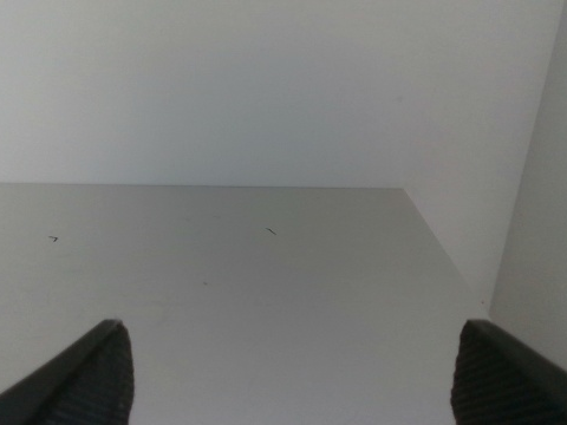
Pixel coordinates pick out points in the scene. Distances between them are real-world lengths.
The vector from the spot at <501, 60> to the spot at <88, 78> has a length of 46.6 centimetres.
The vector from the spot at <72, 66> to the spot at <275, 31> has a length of 22.8 centimetres.
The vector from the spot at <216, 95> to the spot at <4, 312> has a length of 32.6 centimetres.
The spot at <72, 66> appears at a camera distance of 58.6 centimetres.
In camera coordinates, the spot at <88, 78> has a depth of 59.3 centimetres.
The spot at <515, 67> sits 62.1 centimetres from the camera.
